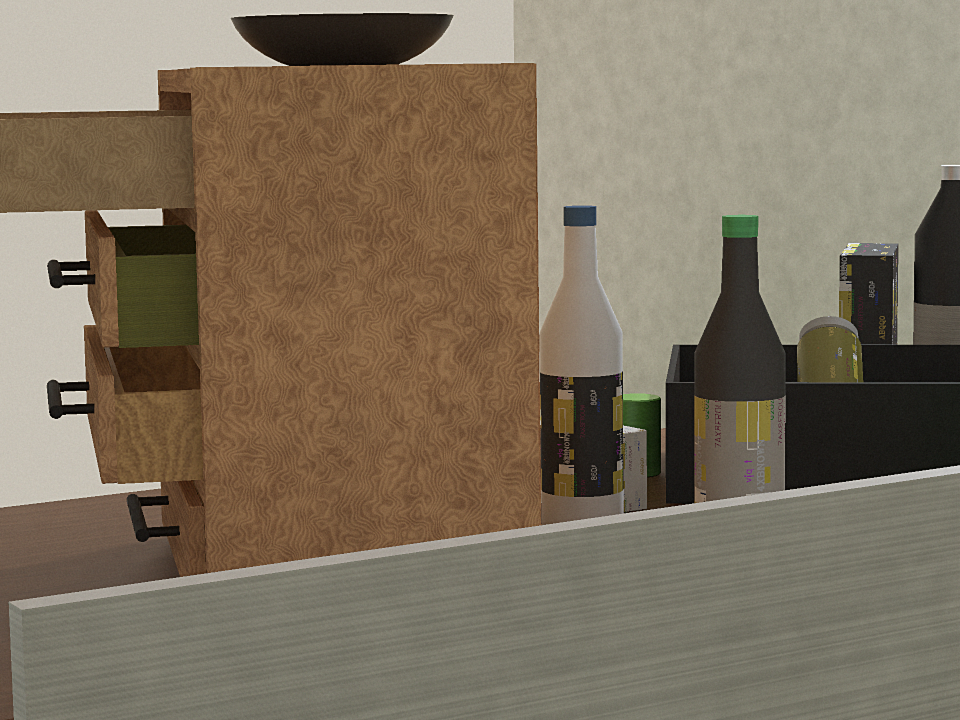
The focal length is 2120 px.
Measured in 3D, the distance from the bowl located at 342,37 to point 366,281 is 20 centimetres.
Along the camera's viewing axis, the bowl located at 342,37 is 165 centimetres out.
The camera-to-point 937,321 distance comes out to 241 centimetres.
